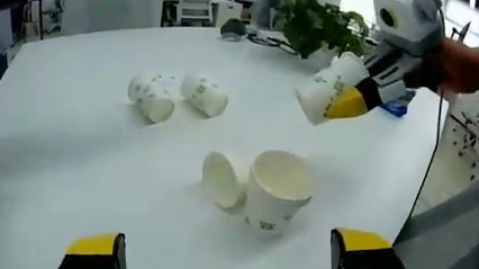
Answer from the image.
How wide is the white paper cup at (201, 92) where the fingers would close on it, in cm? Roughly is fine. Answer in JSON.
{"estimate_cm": 6}
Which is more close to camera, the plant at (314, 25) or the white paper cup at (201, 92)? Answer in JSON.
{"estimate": "white paper cup"}
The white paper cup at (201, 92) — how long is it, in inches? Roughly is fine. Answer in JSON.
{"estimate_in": 4}
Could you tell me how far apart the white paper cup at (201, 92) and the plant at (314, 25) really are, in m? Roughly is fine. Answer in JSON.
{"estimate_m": 0.52}
